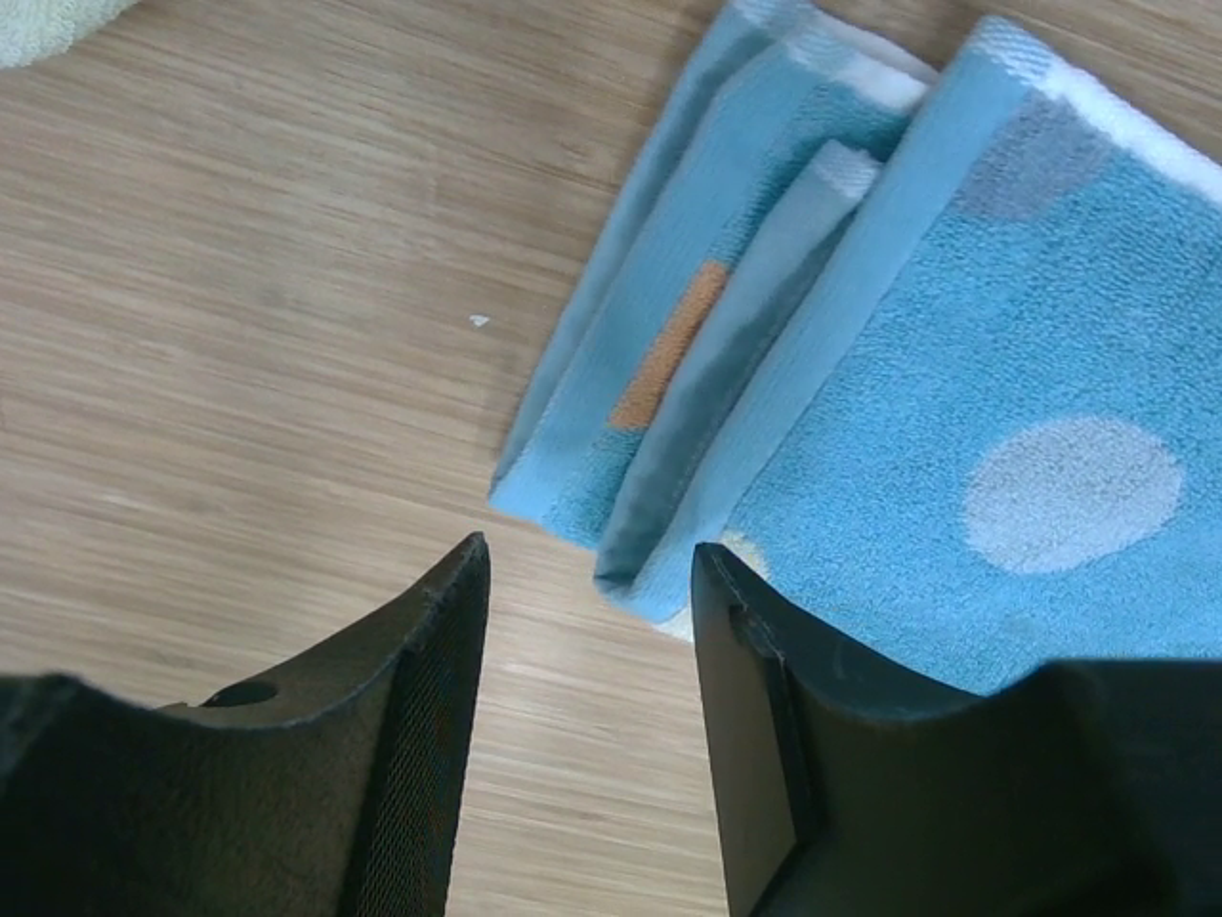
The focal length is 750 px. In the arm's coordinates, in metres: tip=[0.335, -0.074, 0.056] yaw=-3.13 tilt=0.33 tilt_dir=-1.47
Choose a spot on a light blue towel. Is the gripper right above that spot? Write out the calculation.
Light blue towel: at (812, 90)
Spot straight below the gripper: (600, 476)
Error right in the image ≈ 0.037 m
Error up in the image ≈ 0.082 m
Image right, in the arm's axes = (cos(yaw), sin(yaw)) = (cos(-3.13), sin(-3.13)) = (-1.000, -0.012)
Image up, in the arm's axes = (-sin(yaw), cos(yaw)) = (0.012, -1.000)
Move = error right × image right + error up × image up = 0.037 × (-1.000, -0.012) + 0.082 × (0.012, -1.000) = (-0.036, -0.082) m
Goal = tip + move = (0.335, -0.074) + (-0.036, -0.082) = (0.299, -0.156) m
Distance to move = √((-0.036)² + (-0.082)²) = 0.090 m
Lined up (within 0.02 m)? 0.090 ≥ 0.02, so no
